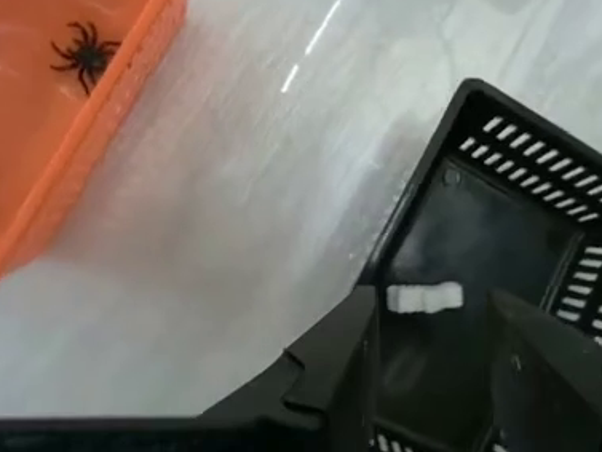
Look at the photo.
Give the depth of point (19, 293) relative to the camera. About 22.8 cm.
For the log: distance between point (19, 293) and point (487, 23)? About 24.0 cm.
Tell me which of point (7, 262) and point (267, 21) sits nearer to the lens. Point (7, 262).
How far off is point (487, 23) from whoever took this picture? About 24.2 cm.
